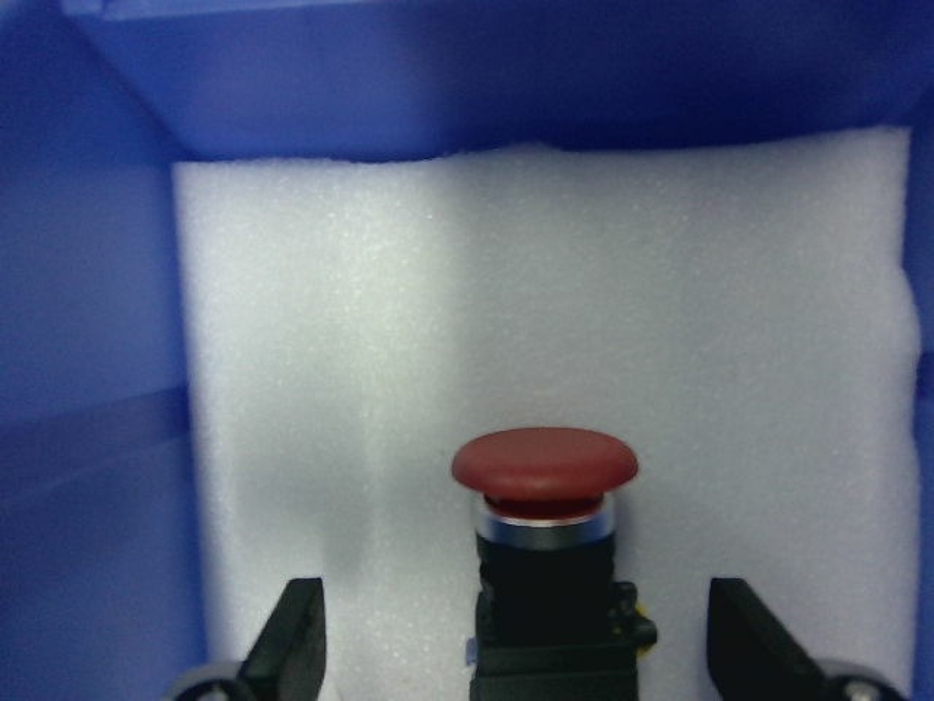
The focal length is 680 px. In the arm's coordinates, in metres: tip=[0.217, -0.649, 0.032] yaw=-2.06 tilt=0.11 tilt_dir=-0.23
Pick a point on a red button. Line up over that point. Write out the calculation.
Red button: at (543, 511)
Going straight down, the gripper lands at: (523, 596)
Gap right in the picture: about 0.003 m
Gap up in the picture: about 0.026 m
Picture right, in the arm's axes = (cos(yaw), sin(yaw)) = (cos(-2.06), sin(-2.06)) = (-0.470, -0.883)
Picture up, in the arm's axes = (-sin(yaw), cos(yaw)) = (0.883, -0.470)
Move = gap right * picture right + gap up * picture up = 0.003 * (-0.470, -0.883) + 0.026 * (0.883, -0.470) = (0.022, -0.015) m
Target = tip + move = (0.217, -0.649) + (0.022, -0.015) = (0.239, -0.664) m
Length of the move = sqrt(0.022^2 + (-0.015)^2) = 0.027 m
Lined up already (within 0.02 m)? 0.027 >= 0.02, so no
